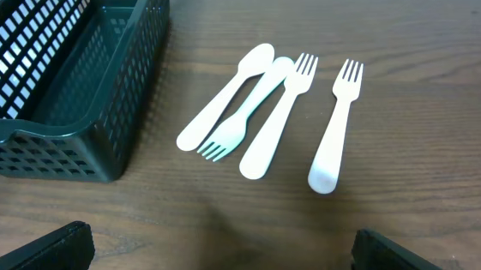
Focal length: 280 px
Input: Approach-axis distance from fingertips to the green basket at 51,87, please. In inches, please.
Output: Roughly 8.3 in.
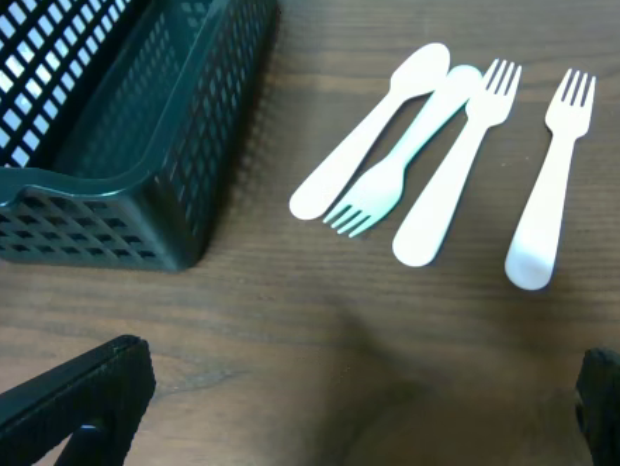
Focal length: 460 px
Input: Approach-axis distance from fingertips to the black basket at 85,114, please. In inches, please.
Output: Roughly 8.3 in.
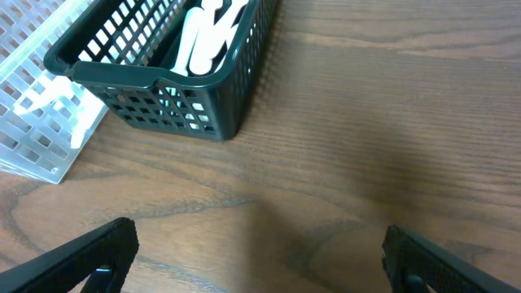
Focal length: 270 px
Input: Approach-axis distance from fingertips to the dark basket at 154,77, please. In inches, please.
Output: Roughly 2.9 in.
